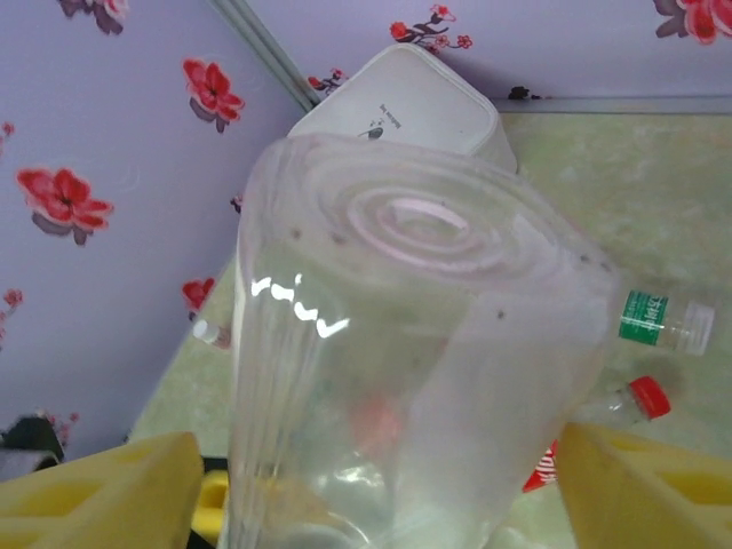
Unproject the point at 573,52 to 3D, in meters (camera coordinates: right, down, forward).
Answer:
(0.231, -0.252, 0.498)

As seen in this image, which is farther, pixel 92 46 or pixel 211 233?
pixel 211 233

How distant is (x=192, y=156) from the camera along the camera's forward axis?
2.320 ft

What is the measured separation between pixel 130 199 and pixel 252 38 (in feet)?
1.053

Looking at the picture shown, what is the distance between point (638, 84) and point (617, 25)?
78mm

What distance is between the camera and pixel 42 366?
617 mm

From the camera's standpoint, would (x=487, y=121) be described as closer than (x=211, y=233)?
Yes

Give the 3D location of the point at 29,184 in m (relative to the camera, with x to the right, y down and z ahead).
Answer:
(-0.431, -0.115, 0.558)

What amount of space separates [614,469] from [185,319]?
2.563 ft

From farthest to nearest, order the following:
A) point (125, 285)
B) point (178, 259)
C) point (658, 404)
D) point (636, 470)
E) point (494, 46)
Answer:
point (178, 259), point (125, 285), point (494, 46), point (658, 404), point (636, 470)

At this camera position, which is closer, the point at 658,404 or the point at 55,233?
the point at 658,404

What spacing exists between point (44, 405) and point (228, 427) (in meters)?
0.291

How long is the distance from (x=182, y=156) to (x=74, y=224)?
185 mm

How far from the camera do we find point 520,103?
589 millimetres

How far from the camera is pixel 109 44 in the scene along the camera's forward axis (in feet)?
1.920

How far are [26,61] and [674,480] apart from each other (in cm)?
71.0

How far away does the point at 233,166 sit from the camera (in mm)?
767

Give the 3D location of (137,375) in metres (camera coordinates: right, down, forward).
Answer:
(-0.380, 0.165, 0.726)

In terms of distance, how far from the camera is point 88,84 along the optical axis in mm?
579

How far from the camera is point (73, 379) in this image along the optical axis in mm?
651

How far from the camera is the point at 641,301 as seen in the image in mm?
354

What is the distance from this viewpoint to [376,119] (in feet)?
1.809

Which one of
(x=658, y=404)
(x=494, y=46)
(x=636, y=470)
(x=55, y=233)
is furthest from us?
(x=55, y=233)
